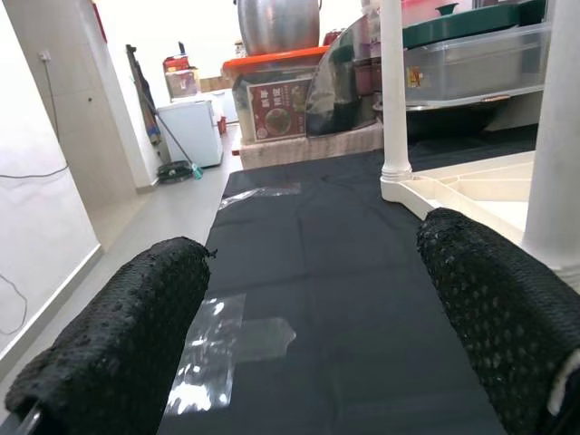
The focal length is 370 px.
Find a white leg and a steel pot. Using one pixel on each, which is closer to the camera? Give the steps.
White leg: pixel (553, 227), depth ≈ 27.8 cm
Steel pot: pixel (275, 26), depth ≈ 115.7 cm
Comparison: 27.8 < 115.7
Answer: white leg
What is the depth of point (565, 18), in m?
0.24
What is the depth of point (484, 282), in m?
0.07
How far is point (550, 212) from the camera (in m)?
0.28
